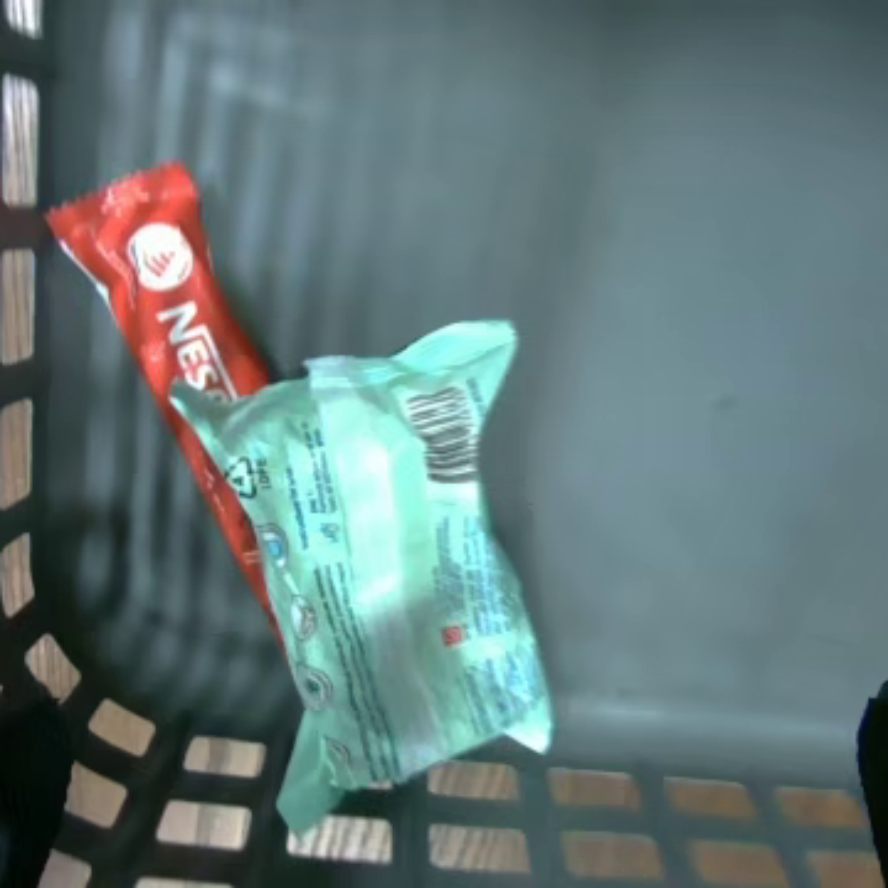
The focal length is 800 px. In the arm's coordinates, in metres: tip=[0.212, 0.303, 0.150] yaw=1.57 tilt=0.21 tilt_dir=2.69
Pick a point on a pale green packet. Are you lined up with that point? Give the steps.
Pale green packet: at (344, 452)
Where the gripper would land: (426, 483)
Error right in the picture ≈ -0.019 m
Error up in the picture ≈ 0.008 m
Picture right, in the arm's axes = (cos(yaw), sin(yaw)) = (cos(1.57), sin(1.57)) = (0.001, 1.000)
Picture up, in the arm's axes = (-sin(yaw), cos(yaw)) = (-1.000, 0.001)
Move = error right × picture right + error up × picture up = -0.019 × (0.001, 1.000) + 0.008 × (-1.000, 0.001) = (-0.008, -0.019) m
Target = tip + move = (0.212, 0.303) + (-0.008, -0.019) = (0.204, 0.284) m
Distance to move = √((-0.008)² + (-0.019)²) = 0.021 m
Lined up (within 0.02 m)? 0.021 ≥ 0.02, so no
